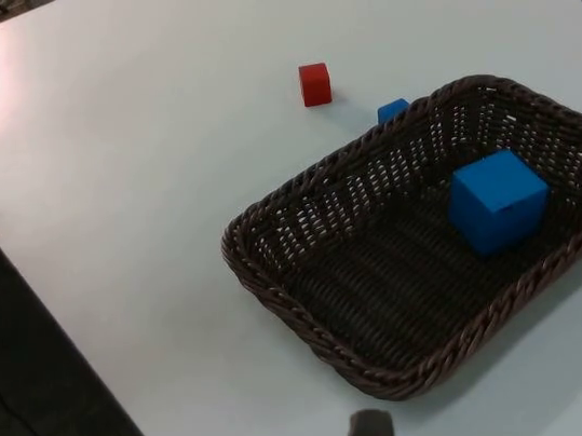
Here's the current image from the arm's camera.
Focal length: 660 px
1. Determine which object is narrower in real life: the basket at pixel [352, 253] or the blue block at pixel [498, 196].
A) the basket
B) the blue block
B) the blue block
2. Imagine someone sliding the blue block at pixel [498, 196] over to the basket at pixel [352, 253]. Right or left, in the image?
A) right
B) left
B) left
